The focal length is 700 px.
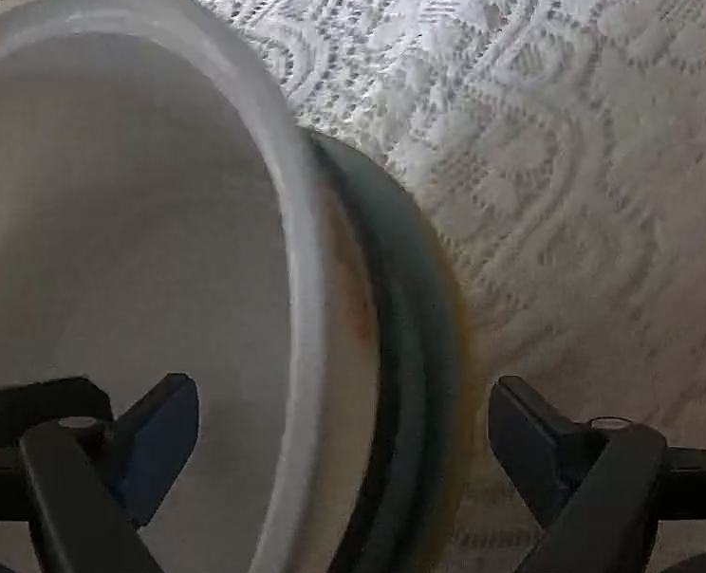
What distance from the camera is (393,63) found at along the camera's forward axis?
10.07 inches

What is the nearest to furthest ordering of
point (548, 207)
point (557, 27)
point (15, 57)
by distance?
1. point (15, 57)
2. point (548, 207)
3. point (557, 27)

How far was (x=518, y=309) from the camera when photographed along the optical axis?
7.78 inches

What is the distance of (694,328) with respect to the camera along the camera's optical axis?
0.17 metres

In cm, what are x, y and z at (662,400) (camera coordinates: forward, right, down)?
(16.8, 7.9, 3.1)

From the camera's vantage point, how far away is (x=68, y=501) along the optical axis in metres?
0.07

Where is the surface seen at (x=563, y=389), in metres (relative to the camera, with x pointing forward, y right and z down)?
(0.182, 0.056, 0.028)

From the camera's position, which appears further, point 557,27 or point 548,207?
point 557,27

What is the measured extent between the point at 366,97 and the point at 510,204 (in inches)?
2.92

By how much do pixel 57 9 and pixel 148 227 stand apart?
0.181 feet

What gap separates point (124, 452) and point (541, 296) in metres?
0.13

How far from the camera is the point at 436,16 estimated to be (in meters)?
0.26

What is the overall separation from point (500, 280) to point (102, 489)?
14.7 cm

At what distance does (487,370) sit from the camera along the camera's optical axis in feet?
0.64

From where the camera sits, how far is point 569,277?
19.4cm

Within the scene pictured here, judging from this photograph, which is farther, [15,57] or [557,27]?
[557,27]

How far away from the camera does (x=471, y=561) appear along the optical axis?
17.3 cm

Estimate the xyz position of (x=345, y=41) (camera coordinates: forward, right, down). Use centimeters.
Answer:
(27.9, -0.3, -10.0)

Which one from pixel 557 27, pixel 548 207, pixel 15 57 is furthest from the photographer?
pixel 557 27

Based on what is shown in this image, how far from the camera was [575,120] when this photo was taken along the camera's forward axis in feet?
0.70

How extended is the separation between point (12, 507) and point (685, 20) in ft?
0.77
